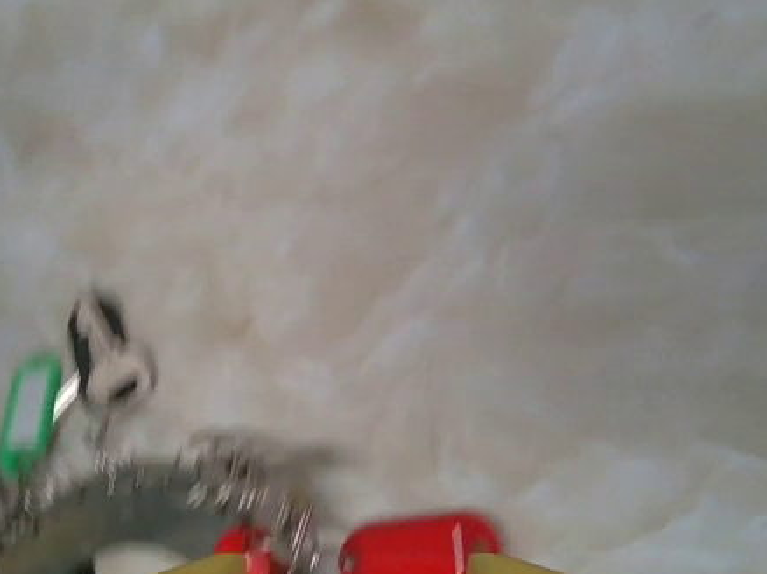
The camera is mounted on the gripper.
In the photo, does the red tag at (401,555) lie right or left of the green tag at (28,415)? Right.
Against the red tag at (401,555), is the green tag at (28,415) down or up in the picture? Up.
